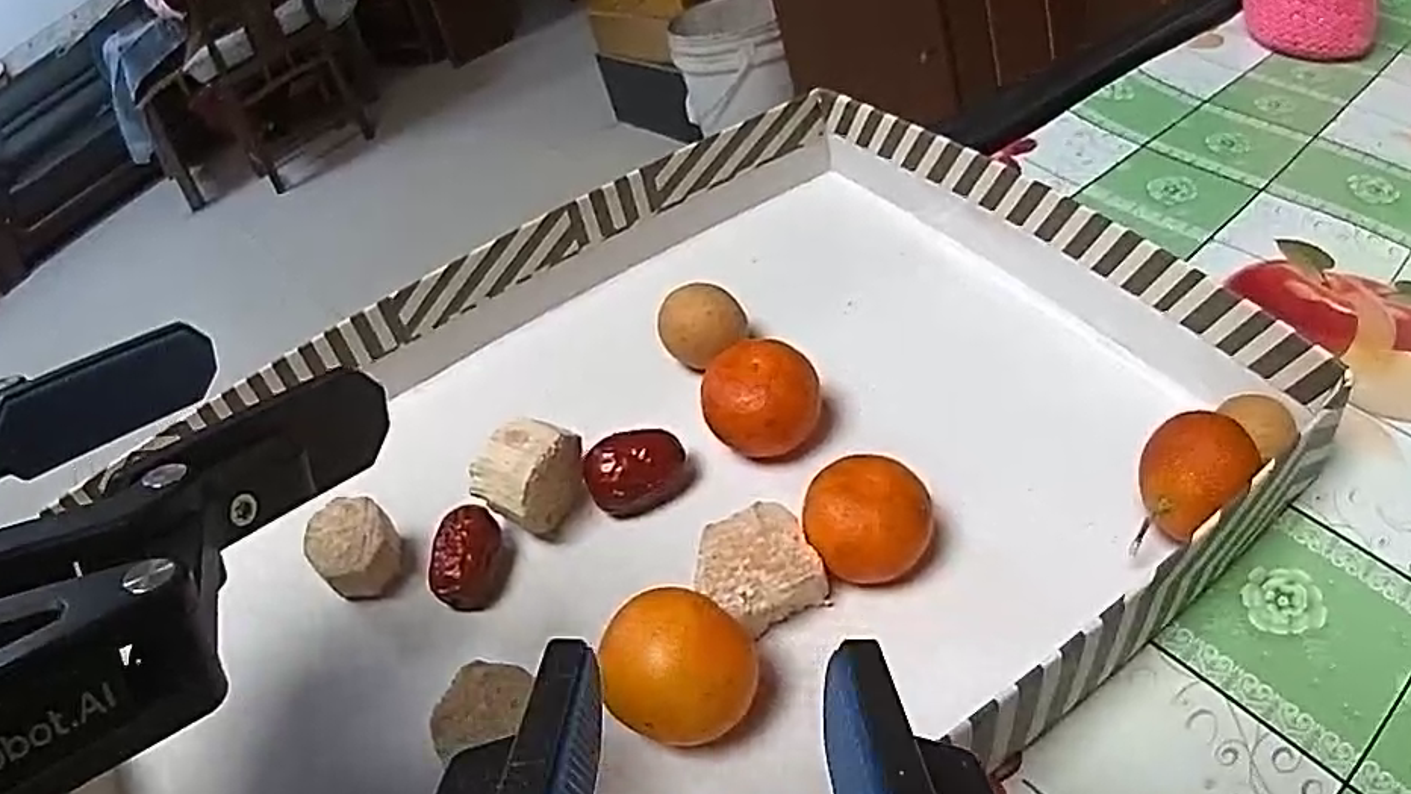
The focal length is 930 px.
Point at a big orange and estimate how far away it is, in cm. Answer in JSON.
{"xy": [760, 393], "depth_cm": 24.3}
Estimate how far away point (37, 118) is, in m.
3.431
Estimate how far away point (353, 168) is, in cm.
286.7
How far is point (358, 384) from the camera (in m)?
0.152
